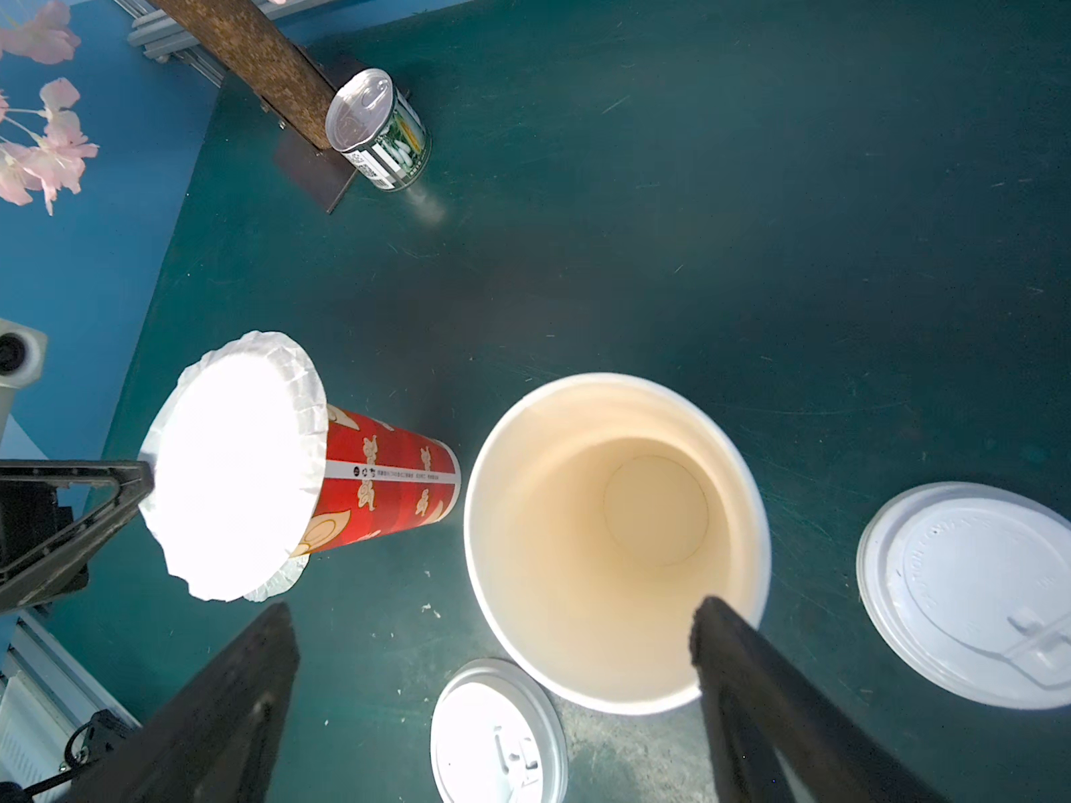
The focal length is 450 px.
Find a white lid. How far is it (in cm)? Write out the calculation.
Location: (499, 757)
Opposite edges: (431, 731), (561, 731)
Size in the image = 561 - 431 = 130 px
Actual size ≈ 8.6 cm
Depth = focal length · actual size / size in the image = 450 · 8.6 / 130 = 29.8 cm
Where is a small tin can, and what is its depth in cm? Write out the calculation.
Location: (378, 132)
Opposite edges: (350, 161), (407, 104)
Size in the image = √((407 - 350)² + (161 - 104)²) = 81 px
Actual size ≈ 6.7 cm
Depth = focal length · actual size / size in the image = 450 · 6.7 / 81 = 37.2 cm
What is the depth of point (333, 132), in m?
0.405
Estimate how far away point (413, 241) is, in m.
0.419
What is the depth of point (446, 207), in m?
0.410
